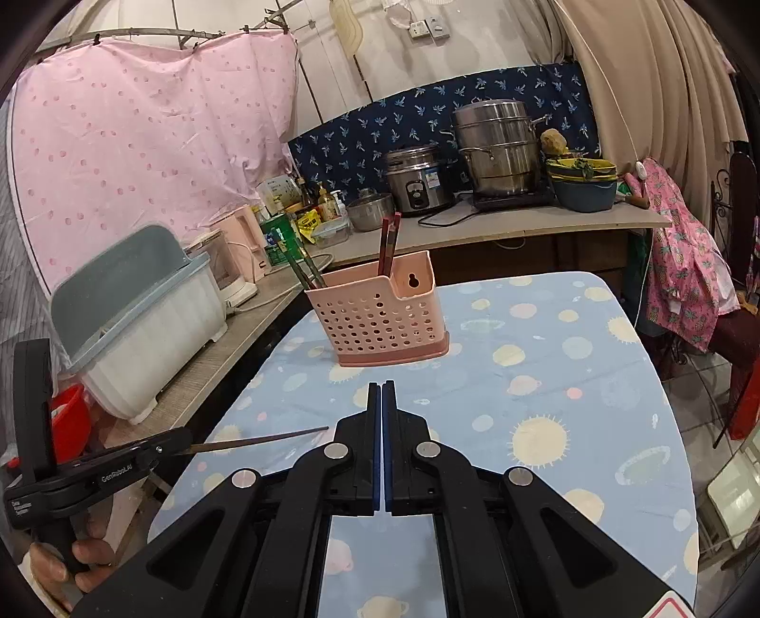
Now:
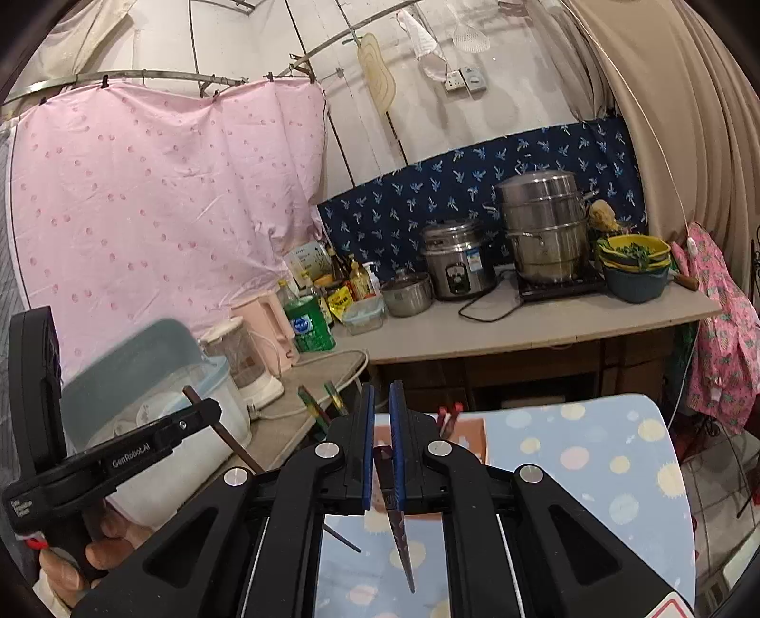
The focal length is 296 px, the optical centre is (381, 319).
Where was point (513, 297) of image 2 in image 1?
[469, 210]
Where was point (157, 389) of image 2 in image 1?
[140, 299]
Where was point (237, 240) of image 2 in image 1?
[214, 170]
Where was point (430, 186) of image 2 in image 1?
[393, 119]
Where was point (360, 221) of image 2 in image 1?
[328, 154]
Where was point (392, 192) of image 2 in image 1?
[358, 126]
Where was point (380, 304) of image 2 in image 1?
[345, 220]
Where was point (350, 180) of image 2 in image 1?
[318, 118]
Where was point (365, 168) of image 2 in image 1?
[333, 107]
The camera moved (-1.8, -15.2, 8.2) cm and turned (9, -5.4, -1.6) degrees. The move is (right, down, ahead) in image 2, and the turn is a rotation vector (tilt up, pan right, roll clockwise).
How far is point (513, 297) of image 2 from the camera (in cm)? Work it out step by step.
Same point in image 1: (469, 210)
Lens distortion: too large to triangulate
Depth by eye ≈ 89.1 cm
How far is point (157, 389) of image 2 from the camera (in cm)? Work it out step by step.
Same point in image 1: (140, 299)
Lens distortion: too large to triangulate
Depth by eye ≈ 57.5 cm
